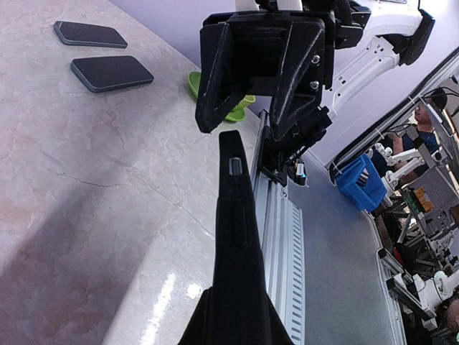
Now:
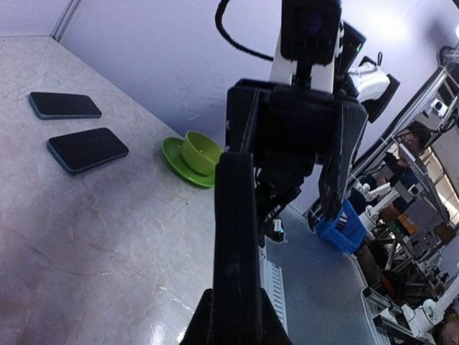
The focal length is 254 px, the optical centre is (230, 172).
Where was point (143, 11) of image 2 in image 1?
out of view
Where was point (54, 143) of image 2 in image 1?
[77, 63]
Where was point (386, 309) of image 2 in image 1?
[399, 274]
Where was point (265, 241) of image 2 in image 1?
[287, 181]
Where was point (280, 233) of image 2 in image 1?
[302, 178]
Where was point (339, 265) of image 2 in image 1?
[357, 221]
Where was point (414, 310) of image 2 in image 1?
[424, 282]
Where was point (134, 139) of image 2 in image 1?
[159, 69]
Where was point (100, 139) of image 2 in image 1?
[125, 65]
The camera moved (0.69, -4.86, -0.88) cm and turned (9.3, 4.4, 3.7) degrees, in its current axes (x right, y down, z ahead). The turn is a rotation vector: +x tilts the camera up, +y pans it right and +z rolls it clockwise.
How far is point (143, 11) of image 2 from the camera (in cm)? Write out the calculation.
In image 1: out of view, so can't triangulate
Depth ≈ 58.6 cm
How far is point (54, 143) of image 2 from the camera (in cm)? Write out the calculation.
In image 1: (77, 63)
Lens distortion: too large to triangulate
Depth ≈ 29.9 cm
